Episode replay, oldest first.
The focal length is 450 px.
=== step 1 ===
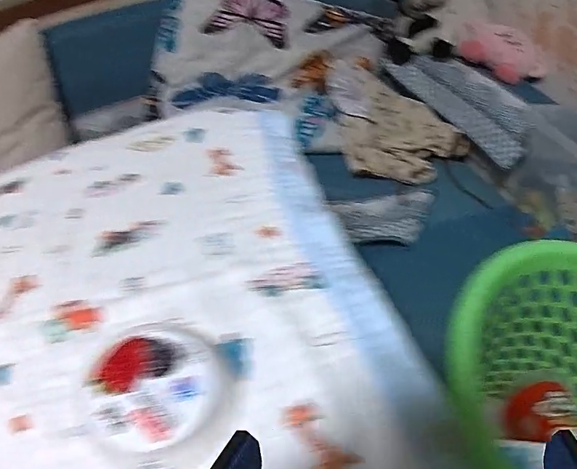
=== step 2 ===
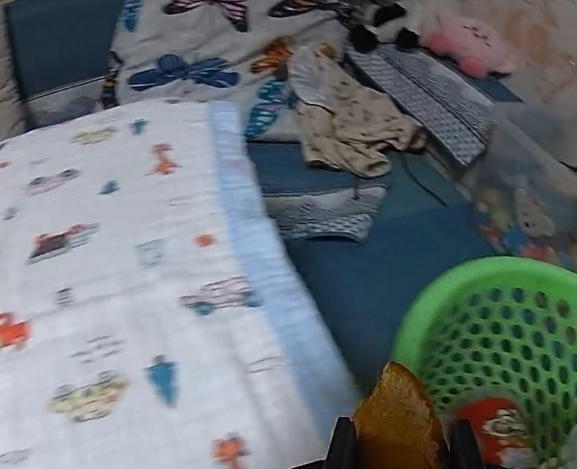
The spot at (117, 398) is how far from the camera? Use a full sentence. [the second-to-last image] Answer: The picture puts the spot at (117, 398) at a depth of 217 millimetres.
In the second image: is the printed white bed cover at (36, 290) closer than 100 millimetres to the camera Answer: Nope
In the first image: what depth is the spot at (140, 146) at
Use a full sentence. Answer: Measured from the camera, the spot at (140, 146) is 464 millimetres away.
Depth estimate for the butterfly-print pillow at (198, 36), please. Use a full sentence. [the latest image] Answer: The butterfly-print pillow at (198, 36) is at a depth of 978 millimetres.
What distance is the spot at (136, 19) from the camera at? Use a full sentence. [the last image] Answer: As far as I can tell, the spot at (136, 19) is 938 millimetres from the camera.
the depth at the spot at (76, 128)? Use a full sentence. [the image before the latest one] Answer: The range from the camera to the spot at (76, 128) is 1076 millimetres.
